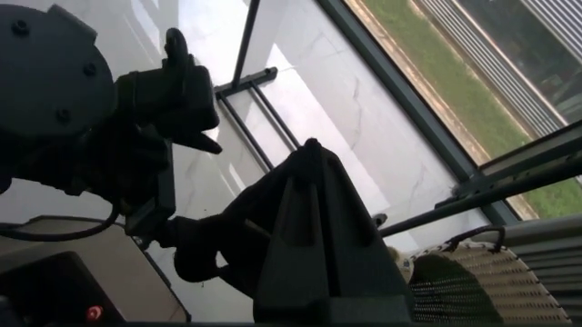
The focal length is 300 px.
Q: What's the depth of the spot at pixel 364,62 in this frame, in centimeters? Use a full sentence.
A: The spot at pixel 364,62 is at a depth of 139.7 cm.
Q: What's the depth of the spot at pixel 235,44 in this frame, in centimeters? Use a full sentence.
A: The spot at pixel 235,44 is at a depth of 118.8 cm.
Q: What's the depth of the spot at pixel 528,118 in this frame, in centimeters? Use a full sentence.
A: The spot at pixel 528,118 is at a depth of 106.0 cm.
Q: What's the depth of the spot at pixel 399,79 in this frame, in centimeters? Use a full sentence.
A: The spot at pixel 399,79 is at a depth of 135.8 cm.
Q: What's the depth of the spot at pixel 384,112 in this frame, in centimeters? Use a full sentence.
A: The spot at pixel 384,112 is at a depth of 132.8 cm.
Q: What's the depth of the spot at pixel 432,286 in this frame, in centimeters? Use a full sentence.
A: The spot at pixel 432,286 is at a depth of 86.5 cm.
